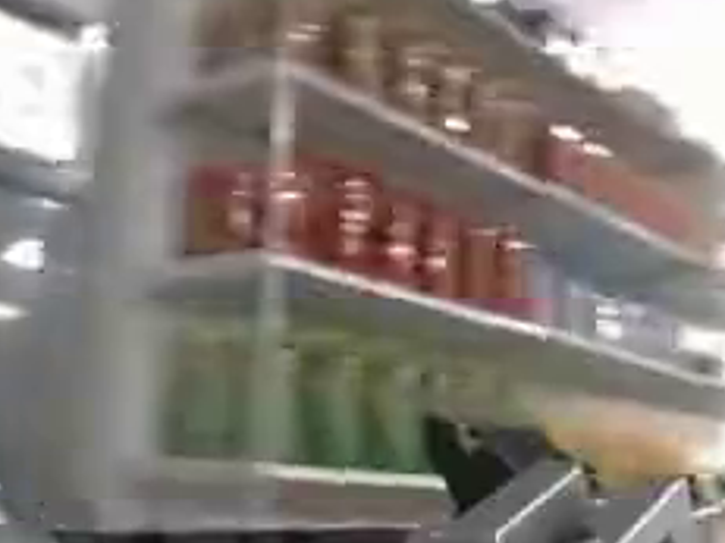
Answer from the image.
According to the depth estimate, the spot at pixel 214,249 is 1.7 metres from the camera.
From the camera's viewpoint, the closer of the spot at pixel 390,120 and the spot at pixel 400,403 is the spot at pixel 390,120.
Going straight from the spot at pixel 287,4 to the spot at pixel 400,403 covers 0.9 metres.
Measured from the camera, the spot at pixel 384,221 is 2.0 metres away.
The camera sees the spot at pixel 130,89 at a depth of 1.8 metres.
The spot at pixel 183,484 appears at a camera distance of 1.7 metres.
